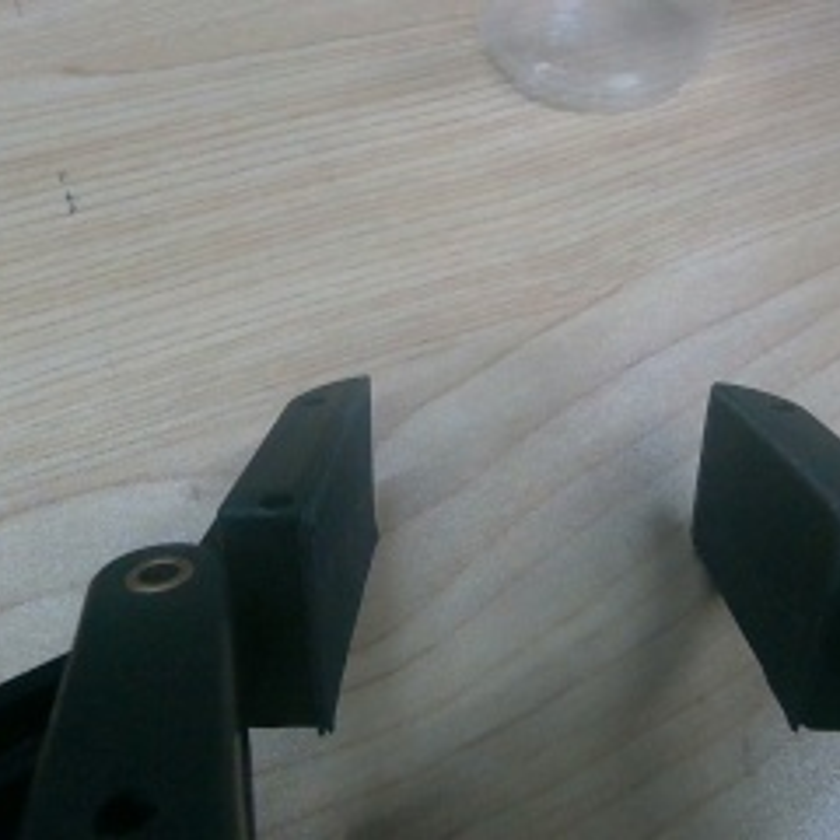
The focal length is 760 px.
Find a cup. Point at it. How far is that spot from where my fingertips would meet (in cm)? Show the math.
Where the fingertips would meet: pixel (537, 434), depth ≈ 11.2 cm
Cup: pixel (596, 43), depth ≈ 16.3 cm
Forward = object depth − fingertip depth = 16.3 − 11.2 = 5.1 cm
Right of the fingertips ≈ 1.8 cm
Down from the fingertips ≈ -8.3 cm
Straight-line distance = √(forward² + right² + down²) = √(5.1² + 1.8² + (-8.3)²) = 9.9 cm
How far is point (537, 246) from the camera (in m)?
0.14
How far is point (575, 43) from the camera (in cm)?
16.3
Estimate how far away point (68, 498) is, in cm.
11.1
